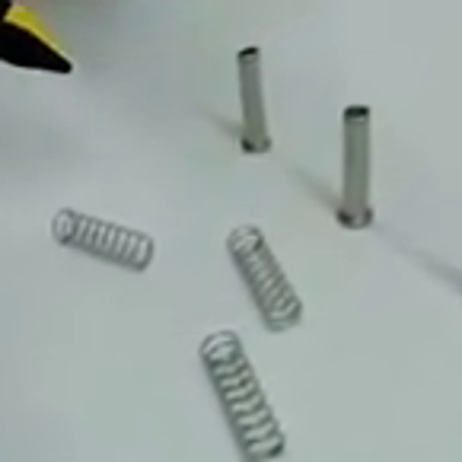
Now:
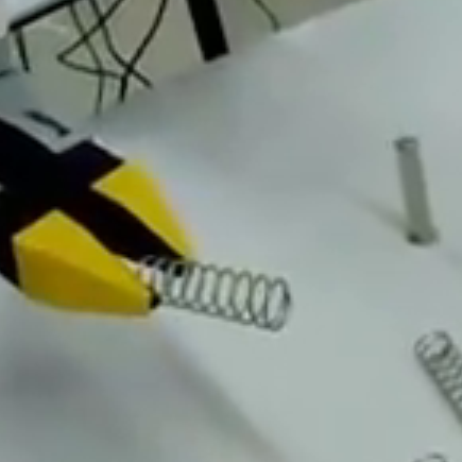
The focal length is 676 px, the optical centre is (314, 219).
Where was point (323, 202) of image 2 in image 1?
[171, 107]
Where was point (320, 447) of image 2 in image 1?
[128, 320]
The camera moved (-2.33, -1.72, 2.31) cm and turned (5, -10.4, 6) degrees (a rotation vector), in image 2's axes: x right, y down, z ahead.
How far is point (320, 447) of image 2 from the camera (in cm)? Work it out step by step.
Same point in image 1: (128, 320)
Lens distortion: too large to triangulate
Depth by eye ≈ 24.9 cm
